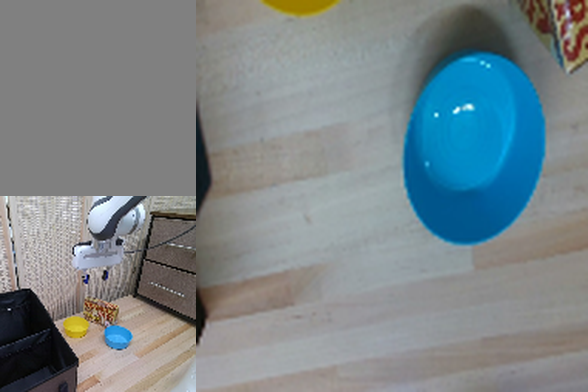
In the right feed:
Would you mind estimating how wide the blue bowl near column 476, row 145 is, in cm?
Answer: 11.8
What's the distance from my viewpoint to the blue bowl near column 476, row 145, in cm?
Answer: 35.4
